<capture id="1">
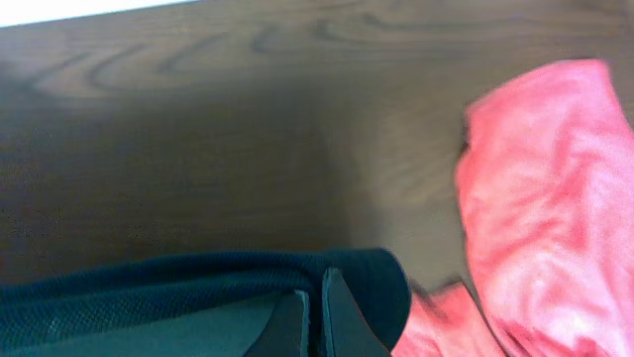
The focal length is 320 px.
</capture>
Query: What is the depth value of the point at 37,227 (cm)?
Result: 42.3
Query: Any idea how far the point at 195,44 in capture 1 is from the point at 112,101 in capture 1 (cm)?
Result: 14.3
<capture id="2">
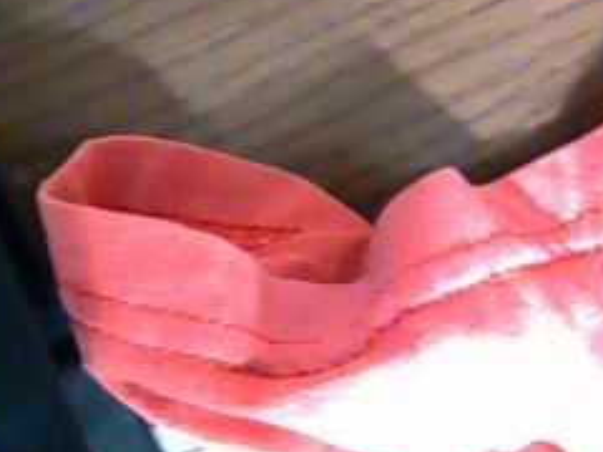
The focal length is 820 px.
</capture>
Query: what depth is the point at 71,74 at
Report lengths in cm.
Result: 13.2
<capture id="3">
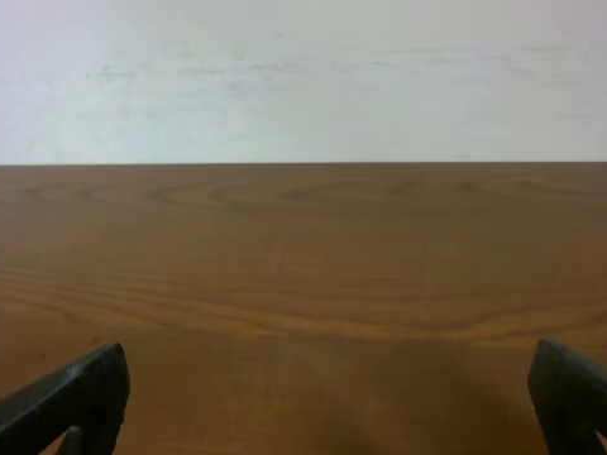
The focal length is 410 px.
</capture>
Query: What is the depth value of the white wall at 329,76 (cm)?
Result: 55.2
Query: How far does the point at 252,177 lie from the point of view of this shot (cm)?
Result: 59.7
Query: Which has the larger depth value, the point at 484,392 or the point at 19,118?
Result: point at 19,118
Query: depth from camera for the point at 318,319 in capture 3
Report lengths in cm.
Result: 34.3
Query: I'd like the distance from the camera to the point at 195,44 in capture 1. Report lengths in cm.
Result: 46.5
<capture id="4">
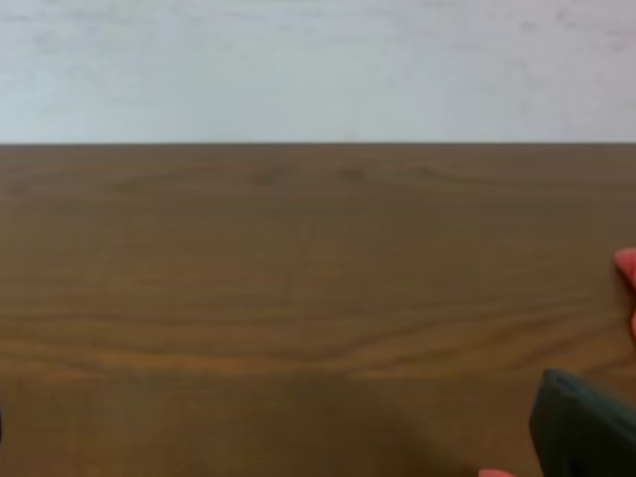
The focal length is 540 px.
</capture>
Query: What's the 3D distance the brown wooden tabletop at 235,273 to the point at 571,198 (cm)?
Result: 33.4
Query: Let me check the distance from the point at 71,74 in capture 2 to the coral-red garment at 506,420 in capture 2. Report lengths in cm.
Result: 9.0
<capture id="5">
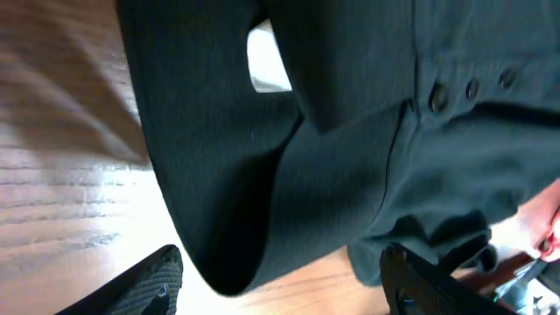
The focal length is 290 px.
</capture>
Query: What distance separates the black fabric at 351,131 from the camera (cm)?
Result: 13.7
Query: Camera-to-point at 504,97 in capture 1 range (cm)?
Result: 44.3
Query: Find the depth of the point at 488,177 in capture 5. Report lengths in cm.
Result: 25.1
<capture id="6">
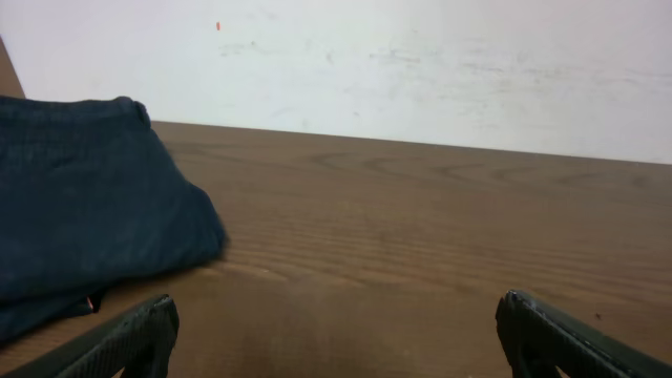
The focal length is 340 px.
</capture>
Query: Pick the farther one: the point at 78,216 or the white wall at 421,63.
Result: white wall at 421,63
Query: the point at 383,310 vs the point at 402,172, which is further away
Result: point at 402,172
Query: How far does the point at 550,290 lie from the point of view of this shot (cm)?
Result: 33.6
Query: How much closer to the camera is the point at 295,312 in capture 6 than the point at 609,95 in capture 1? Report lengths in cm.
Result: 15.4
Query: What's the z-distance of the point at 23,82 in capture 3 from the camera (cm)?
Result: 64.7
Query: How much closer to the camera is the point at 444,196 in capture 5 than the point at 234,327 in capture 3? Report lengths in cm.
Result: 11.7
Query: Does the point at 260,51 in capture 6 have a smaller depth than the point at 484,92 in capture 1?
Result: Nope.
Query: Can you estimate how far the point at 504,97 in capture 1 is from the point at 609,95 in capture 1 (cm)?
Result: 14.7
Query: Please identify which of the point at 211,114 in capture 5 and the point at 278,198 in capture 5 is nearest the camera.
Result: point at 211,114 in capture 5
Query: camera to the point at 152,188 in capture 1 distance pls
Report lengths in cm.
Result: 43.1
